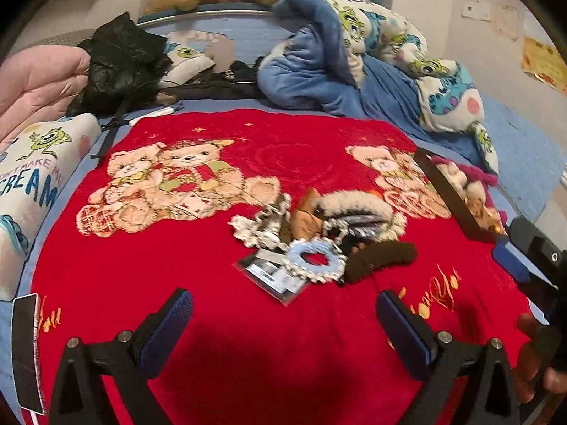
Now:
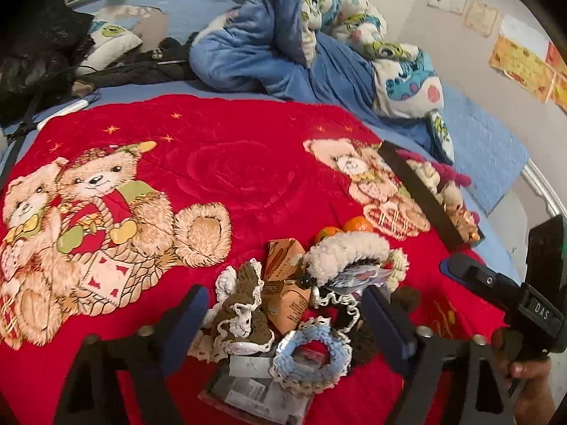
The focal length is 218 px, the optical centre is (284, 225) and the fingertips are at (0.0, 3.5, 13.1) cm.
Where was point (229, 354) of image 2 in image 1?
[260, 245]
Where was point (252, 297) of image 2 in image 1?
[280, 207]
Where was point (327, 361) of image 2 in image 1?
[323, 264]
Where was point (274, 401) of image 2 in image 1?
[279, 276]
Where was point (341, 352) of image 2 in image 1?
[336, 262]
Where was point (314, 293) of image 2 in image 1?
[324, 223]
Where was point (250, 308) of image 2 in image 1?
[278, 215]
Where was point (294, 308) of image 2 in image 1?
[306, 223]
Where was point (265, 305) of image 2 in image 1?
[290, 221]
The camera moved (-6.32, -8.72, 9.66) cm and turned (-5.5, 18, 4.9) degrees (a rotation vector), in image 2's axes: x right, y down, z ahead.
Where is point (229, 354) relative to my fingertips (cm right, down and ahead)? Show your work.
In image 1: (260, 245)
Lens distortion: too large to triangulate
Depth ≈ 13.3 cm
Right of the camera ≈ -3.9 cm
Down from the camera ≈ 9.2 cm
From the fingertips = (right, down, depth) − fingertips = (-3.9, 9.2, 13.3) − (0.0, 3.5, 13.1) = (-3.9, 5.7, 0.2) cm
Between the fingers? no
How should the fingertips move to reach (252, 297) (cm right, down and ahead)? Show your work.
In image 1: (280, 207)
Lens distortion: small
With the camera's turn undone = (280, 207) rotated by (5.5, -18, -4.9) degrees = (206, 187)
Shift in y = 187 − 297 = -110 px
Pixels from centre = 187 − 225 = -38 px
Depth = (focal length × move down − pixels from centre × move ahead) ÷ shift = (218 × (-8.72) − (-38) × 9.66) ÷ (-110) = (-1900.96 − (-367.08)) ÷ (-110) = -1533.88 ÷ (-110) = 13.9 cm
Right of the camera ≈ -2.1 cm
Down from the camera ≈ 4.8 cm
From the fingertips = (right, down, depth) − fingertips = (-2.1, 4.8, 13.9) − (0.0, 3.5, 13.1) = (-2.1, 1.3, 0.8) cm
Between the fingers? maybe
